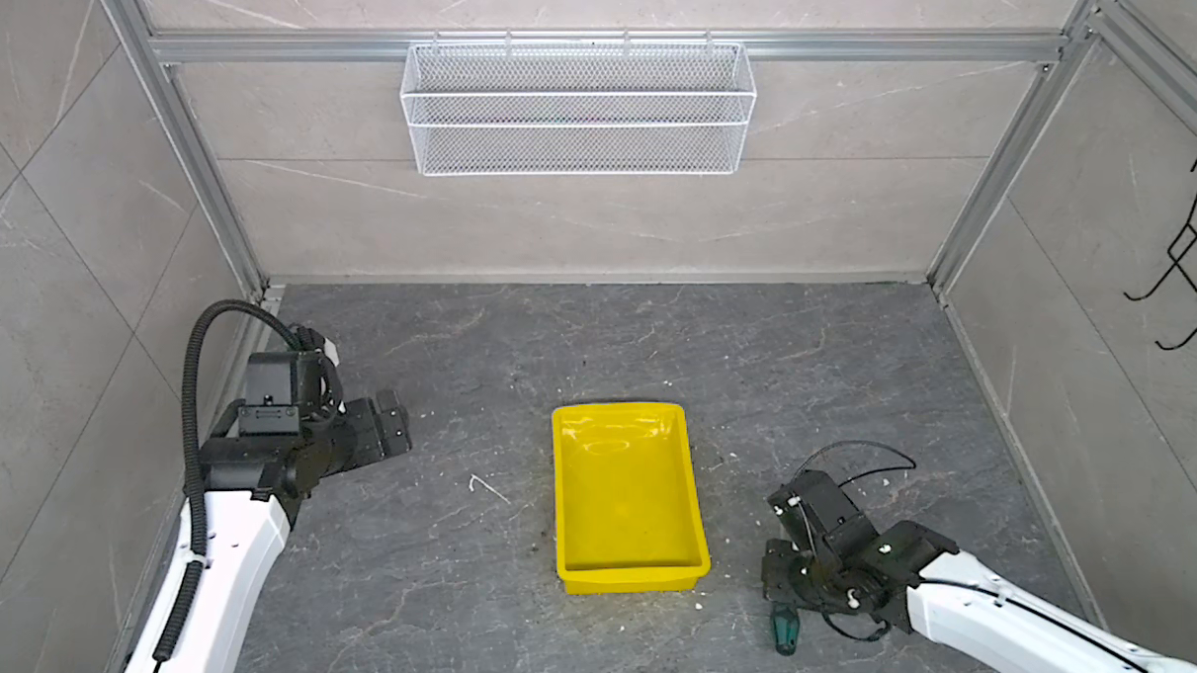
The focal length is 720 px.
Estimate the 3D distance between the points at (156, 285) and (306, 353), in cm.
50.9
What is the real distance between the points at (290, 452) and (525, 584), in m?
0.433
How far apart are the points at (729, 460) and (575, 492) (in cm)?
22.1
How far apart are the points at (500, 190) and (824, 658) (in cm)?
79.1
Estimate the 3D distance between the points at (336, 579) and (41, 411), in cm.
37.6
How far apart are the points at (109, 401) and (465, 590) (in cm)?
48.5
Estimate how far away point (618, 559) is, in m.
0.919
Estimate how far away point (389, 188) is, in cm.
112.6
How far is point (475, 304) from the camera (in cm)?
120.0
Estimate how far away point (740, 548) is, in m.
0.931
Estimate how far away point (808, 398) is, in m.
1.083
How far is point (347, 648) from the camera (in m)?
0.847
